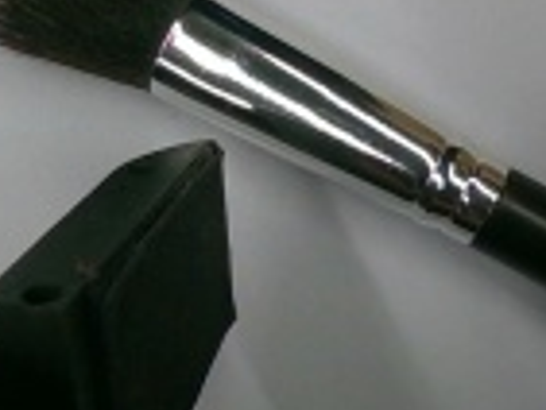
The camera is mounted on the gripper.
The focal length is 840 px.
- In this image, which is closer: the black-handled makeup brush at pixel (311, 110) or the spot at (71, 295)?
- the spot at (71, 295)
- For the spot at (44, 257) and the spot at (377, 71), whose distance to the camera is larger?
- the spot at (377, 71)
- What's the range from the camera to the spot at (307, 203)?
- about 4.5 in
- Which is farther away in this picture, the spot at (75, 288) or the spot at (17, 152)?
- the spot at (17, 152)
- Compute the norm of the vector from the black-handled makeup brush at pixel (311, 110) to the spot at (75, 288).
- about 1.9 in
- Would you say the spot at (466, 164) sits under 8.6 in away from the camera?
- yes
